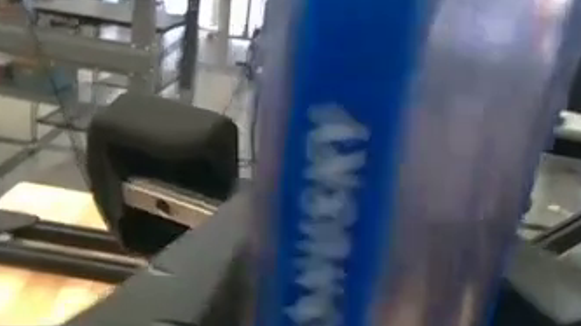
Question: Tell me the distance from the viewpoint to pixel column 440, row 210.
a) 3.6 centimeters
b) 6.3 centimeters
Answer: b

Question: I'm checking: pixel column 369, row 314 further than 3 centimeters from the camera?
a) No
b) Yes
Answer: b

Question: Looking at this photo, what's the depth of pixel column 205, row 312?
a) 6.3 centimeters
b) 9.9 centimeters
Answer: a

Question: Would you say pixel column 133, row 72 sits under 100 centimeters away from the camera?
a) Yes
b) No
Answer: b

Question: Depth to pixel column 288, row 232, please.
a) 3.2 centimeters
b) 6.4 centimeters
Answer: b

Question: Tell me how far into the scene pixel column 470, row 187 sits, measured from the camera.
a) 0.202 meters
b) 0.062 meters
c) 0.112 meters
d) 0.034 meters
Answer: b

